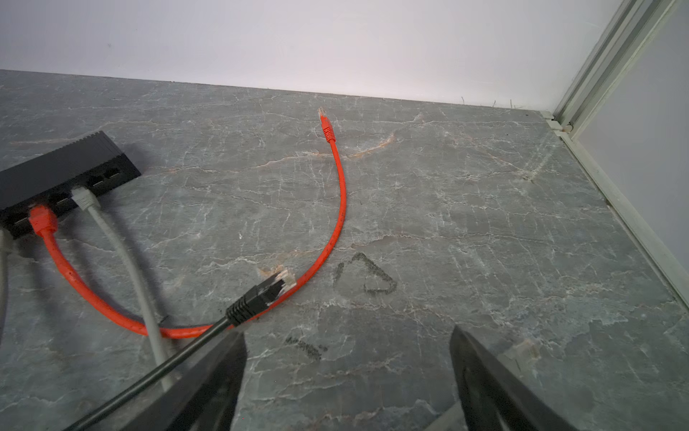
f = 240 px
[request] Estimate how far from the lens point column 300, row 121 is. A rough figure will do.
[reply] Looks like 34 centimetres.
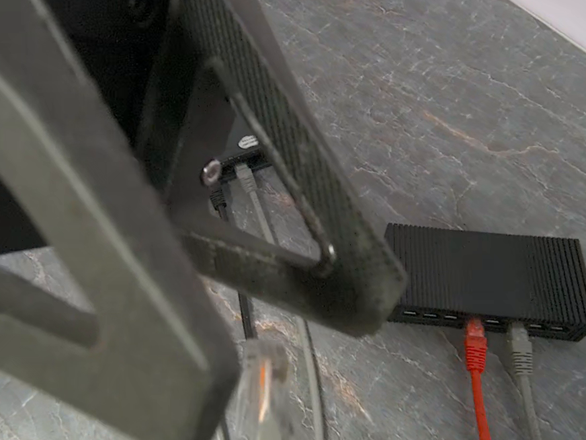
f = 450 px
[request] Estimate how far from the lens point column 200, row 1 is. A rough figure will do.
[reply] Looks like 10 centimetres.
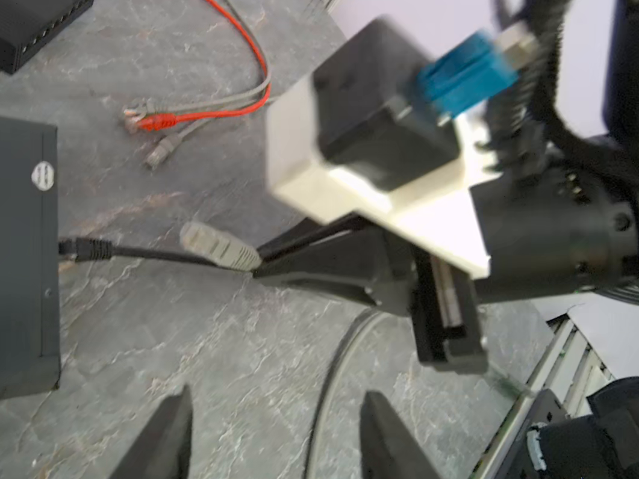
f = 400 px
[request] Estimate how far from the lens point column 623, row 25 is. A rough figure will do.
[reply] Looks like 12 centimetres.
